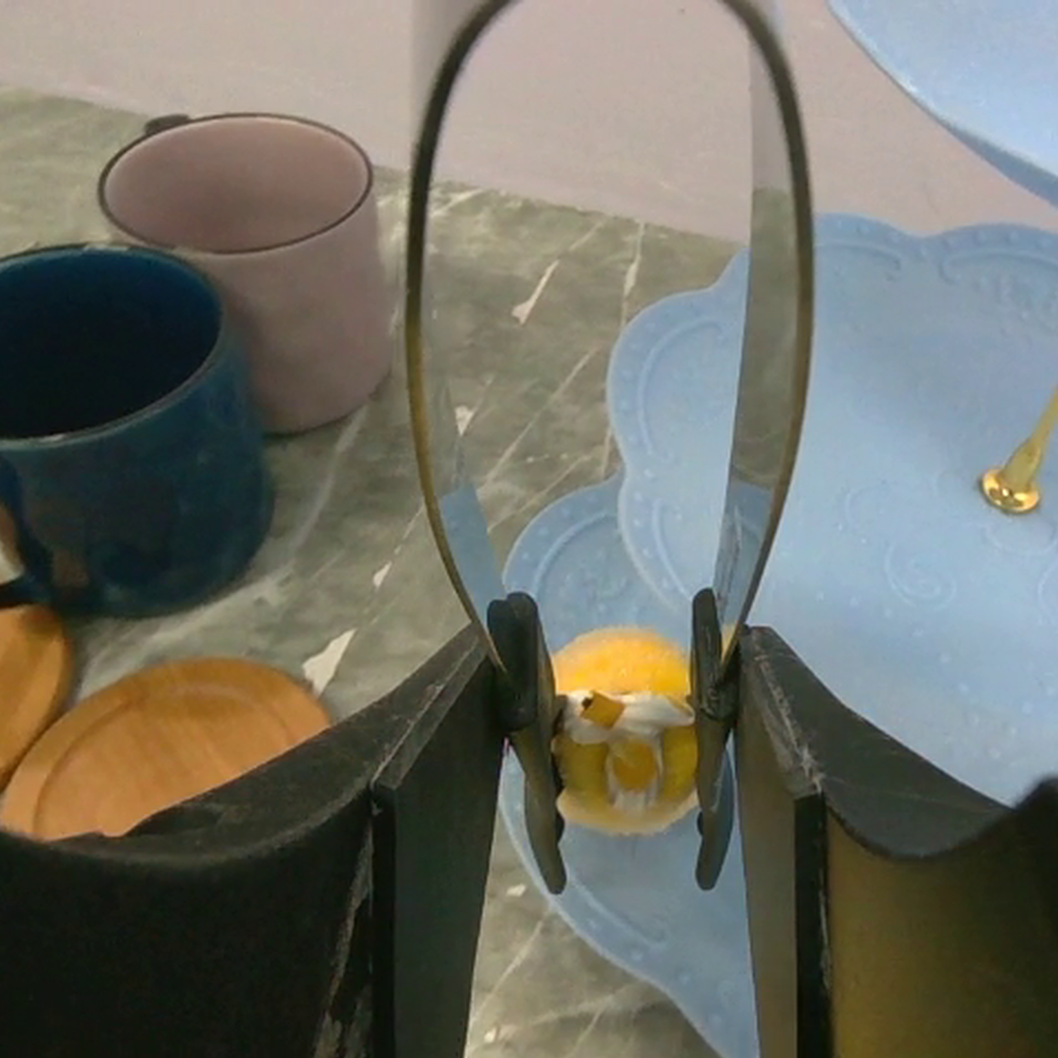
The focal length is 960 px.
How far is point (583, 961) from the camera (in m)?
0.256
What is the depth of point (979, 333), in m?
0.275
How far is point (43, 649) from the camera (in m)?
0.291
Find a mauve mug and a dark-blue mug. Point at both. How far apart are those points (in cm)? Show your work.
Mauve mug: at (237, 189), depth ≈ 36.1 cm
Dark-blue mug: at (63, 375), depth ≈ 31.3 cm
Gap across the image ≈ 8.6 cm
Depth gap = 36.1 - 31.3 = 4.8 cm
Distance = sqrt(gap across the image^2 + depth gap^2) = sqrt(8.6^2 + 4.8^2) = 9.8 cm
